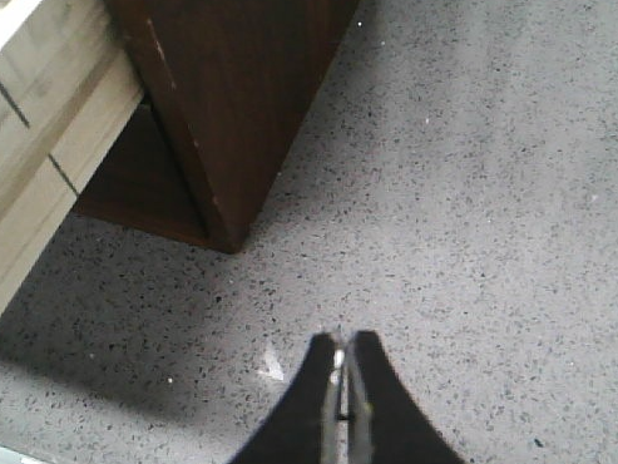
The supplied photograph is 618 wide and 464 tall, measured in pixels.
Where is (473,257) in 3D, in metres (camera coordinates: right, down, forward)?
(0.085, 0.013, 0.315)

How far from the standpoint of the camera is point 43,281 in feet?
1.093

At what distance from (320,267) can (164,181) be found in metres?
0.091

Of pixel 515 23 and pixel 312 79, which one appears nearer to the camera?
pixel 312 79

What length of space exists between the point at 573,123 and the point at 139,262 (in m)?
0.260

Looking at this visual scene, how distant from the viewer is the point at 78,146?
0.676ft

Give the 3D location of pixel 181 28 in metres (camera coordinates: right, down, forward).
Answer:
(-0.044, -0.071, 0.215)

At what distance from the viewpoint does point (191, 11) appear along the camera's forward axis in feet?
0.715

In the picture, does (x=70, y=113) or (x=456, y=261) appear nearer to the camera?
(x=70, y=113)

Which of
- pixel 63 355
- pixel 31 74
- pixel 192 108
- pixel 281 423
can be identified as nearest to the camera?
pixel 281 423

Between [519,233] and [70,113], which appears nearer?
[70,113]

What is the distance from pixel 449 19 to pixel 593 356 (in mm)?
244

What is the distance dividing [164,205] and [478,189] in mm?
168

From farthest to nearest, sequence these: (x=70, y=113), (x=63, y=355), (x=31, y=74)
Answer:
(x=63, y=355) > (x=70, y=113) > (x=31, y=74)

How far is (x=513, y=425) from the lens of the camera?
0.888ft

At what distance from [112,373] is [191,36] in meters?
0.167

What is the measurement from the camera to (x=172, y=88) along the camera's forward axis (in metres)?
0.221

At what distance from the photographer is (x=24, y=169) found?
0.609ft

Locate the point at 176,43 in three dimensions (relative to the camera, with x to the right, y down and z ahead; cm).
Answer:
(-4.6, -6.5, 21.4)

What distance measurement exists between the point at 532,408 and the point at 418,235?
10.2 centimetres

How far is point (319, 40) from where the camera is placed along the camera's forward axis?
0.358 meters

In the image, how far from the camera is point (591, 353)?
283 millimetres

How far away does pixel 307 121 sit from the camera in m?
0.373
